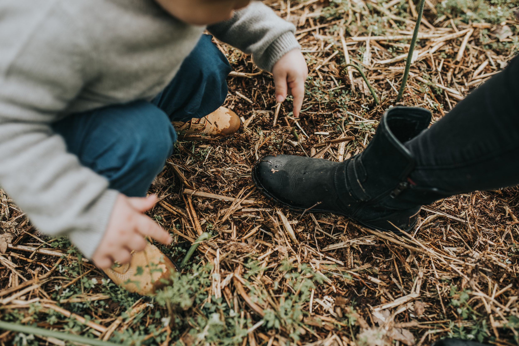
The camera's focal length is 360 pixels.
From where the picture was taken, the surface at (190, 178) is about 59.5 cm away.
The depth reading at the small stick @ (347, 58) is 72.8 cm.
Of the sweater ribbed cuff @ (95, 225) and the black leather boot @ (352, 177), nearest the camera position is the sweater ribbed cuff.
